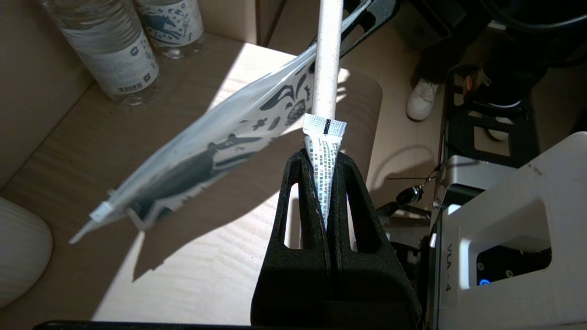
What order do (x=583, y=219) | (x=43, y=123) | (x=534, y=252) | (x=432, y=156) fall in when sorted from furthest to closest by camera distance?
1. (x=432, y=156)
2. (x=534, y=252)
3. (x=43, y=123)
4. (x=583, y=219)

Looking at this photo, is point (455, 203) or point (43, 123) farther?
point (455, 203)

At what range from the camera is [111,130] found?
1.126ft

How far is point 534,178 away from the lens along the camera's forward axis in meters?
0.267

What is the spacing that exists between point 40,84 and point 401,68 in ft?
4.739

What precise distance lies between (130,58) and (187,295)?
24.3cm

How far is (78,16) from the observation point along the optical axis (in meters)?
0.254

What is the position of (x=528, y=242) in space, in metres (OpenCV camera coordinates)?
(0.316, 0.095, 0.396)

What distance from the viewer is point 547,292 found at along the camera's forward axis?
0.738ft

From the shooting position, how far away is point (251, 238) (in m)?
0.299

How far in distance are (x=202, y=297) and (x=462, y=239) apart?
1.036 feet

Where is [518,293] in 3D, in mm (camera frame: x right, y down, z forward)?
(196, 105, 255)

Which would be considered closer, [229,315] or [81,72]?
[229,315]

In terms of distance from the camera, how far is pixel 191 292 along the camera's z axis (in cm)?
27.1

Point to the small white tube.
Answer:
[324,151]

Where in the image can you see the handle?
(329, 55)

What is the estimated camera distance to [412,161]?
1.215 metres

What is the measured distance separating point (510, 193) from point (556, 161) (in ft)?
0.202

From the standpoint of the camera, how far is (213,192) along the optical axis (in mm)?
315
